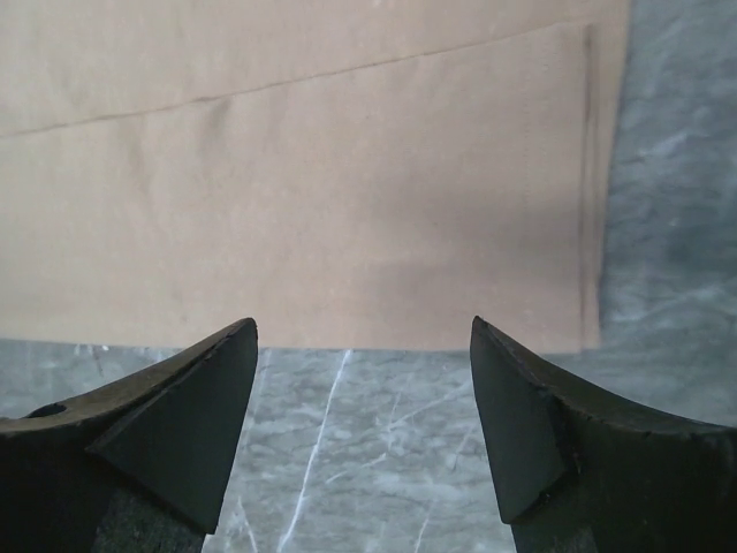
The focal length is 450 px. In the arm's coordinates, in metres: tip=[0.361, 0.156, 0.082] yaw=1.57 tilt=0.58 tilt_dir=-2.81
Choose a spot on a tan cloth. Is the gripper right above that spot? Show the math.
Tan cloth: at (347, 207)
Spot straight below the gripper: (399, 266)
Error right in the picture ≈ -0.024 m
Error up in the picture ≈ 0.027 m
Picture right, in the arm's axes = (cos(yaw), sin(yaw)) = (cos(1.57), sin(1.57)) = (0.001, 1.000)
Picture up, in the arm's axes = (-sin(yaw), cos(yaw)) = (-1.000, 0.001)
Move = error right · picture right + error up · picture up = -0.024 · (0.001, 1.000) + 0.027 · (-1.000, 0.001) = (-0.027, -0.024) m
Target = tip + move = (0.361, 0.156) + (-0.027, -0.024) = (0.334, 0.132) m
Distance to move = √((-0.027)² + (-0.024)²) = 0.036 m
Lined up (within 0.02 m)? 0.036 ≥ 0.02, so no
